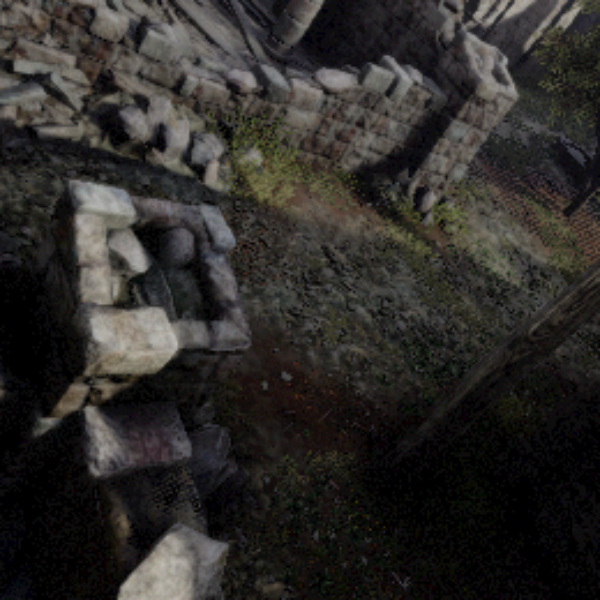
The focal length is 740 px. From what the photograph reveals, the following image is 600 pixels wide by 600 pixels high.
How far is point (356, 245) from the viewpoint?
1301 centimetres

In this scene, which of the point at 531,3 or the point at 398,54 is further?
the point at 531,3

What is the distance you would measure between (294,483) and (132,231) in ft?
11.6

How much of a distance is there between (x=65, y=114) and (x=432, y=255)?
6921 mm

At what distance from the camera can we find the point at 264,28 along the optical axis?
16576 millimetres

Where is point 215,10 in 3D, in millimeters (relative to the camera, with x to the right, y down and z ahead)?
(-1765, -6090, 15190)

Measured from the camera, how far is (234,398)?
347 inches

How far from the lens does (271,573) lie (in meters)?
7.68

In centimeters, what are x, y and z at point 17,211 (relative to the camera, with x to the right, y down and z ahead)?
(-318, -113, 927)

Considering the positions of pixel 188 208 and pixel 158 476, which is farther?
pixel 188 208

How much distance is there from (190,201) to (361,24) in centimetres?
836

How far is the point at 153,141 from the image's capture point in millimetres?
11287

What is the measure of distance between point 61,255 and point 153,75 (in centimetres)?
646

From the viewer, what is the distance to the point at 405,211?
49.3ft

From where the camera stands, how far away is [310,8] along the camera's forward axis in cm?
1475

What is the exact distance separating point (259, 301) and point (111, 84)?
4.03m

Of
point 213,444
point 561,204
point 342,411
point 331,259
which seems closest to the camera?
point 213,444

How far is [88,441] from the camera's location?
5690 millimetres

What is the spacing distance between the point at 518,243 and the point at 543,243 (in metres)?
1.35

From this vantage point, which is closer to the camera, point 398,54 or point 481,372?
point 481,372

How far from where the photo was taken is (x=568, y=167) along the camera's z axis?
25.4 metres

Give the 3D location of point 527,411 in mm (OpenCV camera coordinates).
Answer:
(3598, 1707, 11704)

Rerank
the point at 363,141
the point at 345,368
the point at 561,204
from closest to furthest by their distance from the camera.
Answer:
1. the point at 345,368
2. the point at 363,141
3. the point at 561,204
